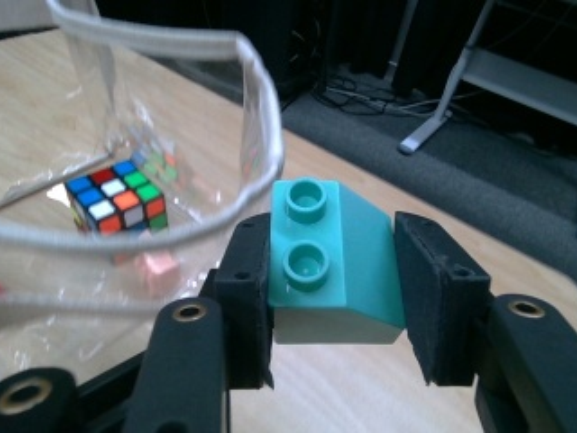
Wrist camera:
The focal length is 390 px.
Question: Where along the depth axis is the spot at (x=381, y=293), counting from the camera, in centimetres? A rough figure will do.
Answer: 9

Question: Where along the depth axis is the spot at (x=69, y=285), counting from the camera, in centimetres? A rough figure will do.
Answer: 31

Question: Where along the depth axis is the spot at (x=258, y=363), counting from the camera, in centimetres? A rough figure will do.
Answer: 7

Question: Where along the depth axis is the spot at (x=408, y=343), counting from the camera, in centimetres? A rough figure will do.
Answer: 32

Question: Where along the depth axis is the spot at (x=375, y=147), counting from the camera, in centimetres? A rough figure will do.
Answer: 171

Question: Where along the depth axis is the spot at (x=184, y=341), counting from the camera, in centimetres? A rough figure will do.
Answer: 6

